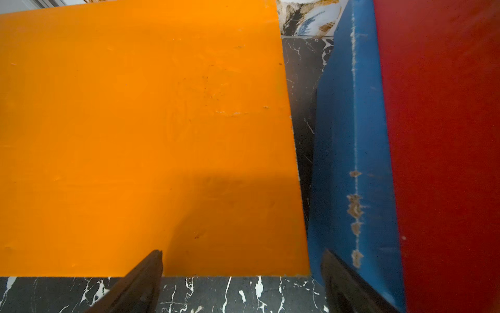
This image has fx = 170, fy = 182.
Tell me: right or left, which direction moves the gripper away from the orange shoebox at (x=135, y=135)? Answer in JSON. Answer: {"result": "right"}
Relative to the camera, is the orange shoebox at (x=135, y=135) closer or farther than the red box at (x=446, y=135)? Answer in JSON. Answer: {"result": "farther"}
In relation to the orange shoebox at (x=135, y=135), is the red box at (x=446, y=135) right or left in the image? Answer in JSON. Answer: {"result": "right"}
